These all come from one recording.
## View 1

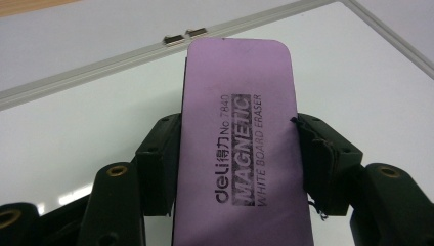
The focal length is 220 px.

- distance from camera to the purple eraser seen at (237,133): 82 mm.
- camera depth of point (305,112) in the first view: 190 mm.
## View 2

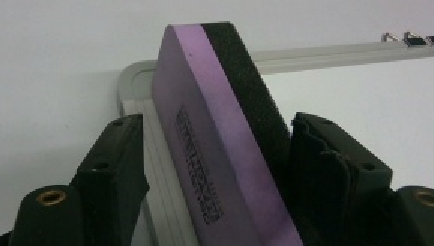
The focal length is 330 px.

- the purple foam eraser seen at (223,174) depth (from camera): 110 mm.
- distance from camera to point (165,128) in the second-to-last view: 79 mm.
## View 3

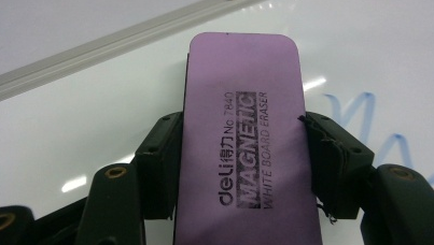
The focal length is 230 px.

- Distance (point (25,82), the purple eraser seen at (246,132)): 140 mm.
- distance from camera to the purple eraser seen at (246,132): 83 mm.
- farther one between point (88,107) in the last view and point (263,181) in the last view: Point (88,107) in the last view.
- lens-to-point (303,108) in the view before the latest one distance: 195 mm.
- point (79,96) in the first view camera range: 178 mm.
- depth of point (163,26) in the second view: 210 mm.
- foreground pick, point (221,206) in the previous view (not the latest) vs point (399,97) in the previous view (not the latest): Point (221,206) in the previous view (not the latest).
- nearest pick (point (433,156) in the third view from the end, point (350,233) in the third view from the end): Point (350,233) in the third view from the end.
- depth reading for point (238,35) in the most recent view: 98 mm.
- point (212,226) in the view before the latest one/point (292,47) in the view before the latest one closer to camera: Point (212,226) in the view before the latest one.
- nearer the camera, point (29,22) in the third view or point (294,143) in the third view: Point (294,143) in the third view.
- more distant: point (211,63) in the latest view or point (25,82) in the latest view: Point (25,82) in the latest view.
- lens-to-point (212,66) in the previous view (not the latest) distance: 123 mm.
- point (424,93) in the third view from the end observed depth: 213 mm.
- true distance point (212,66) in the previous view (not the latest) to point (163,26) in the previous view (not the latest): 102 mm.
